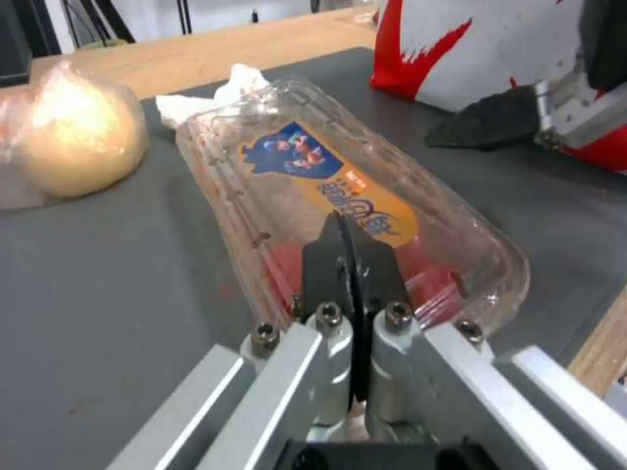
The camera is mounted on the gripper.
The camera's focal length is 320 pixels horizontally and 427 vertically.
Q1. How far is pixel (192, 331) from where the picture was taken?
[A] 6.1 inches [B] 3.3 inches
A1. A

Q2. At what distance from the camera does pixel (447, 55) appear?
[A] 17.7 inches [B] 7.0 inches [C] 11.2 inches [D] 28.1 inches
A2. C

Q3. Which has more distance from the camera: pixel (422, 129) or pixel (64, 98)?
[A] pixel (422, 129) [B] pixel (64, 98)
A3. A

Q4. What is the distance between the camera and pixel (152, 261)?
[A] 14.9 inches [B] 30.2 inches [C] 7.3 inches
A4. C

